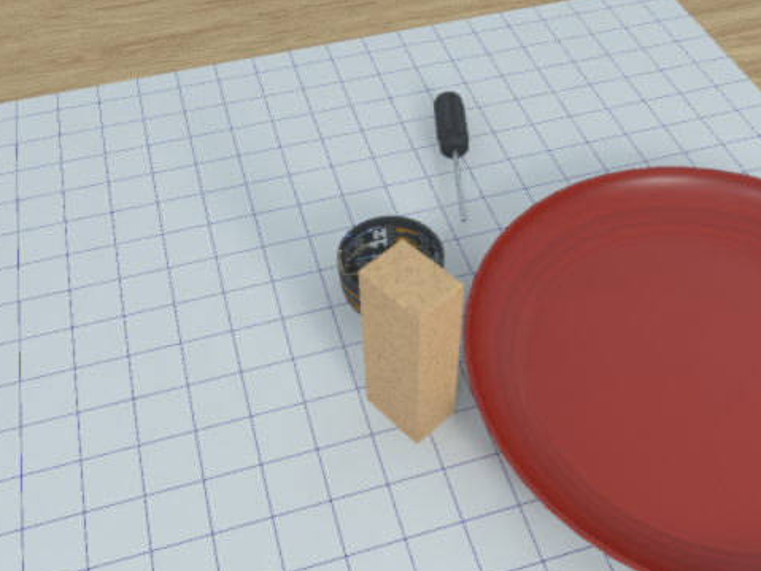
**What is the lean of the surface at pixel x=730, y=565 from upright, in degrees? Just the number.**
64

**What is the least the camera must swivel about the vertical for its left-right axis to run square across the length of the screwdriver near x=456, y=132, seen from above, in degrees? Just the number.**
0

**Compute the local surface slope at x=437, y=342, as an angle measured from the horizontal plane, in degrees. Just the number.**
90

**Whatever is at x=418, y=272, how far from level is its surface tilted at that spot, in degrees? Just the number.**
0

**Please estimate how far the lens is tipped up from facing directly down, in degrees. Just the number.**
39

